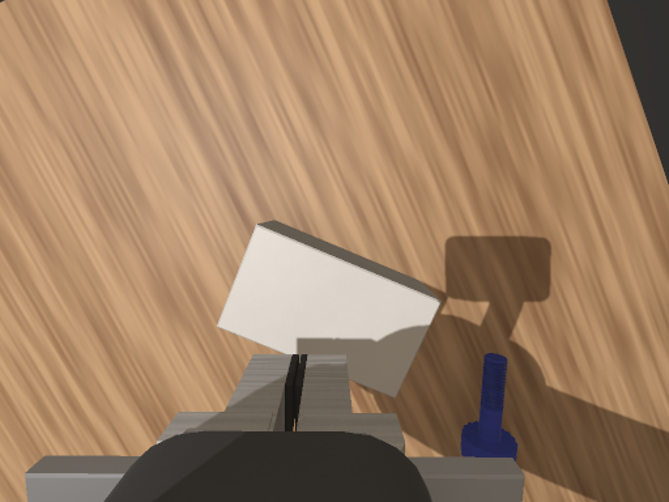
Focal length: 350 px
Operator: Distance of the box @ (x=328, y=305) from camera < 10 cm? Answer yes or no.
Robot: No
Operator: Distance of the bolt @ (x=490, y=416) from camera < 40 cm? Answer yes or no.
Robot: Yes
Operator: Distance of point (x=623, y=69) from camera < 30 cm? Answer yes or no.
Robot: Yes
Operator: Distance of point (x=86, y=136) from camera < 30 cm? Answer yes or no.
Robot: Yes
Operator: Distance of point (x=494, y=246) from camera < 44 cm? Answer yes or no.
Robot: Yes
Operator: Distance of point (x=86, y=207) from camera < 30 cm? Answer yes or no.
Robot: Yes
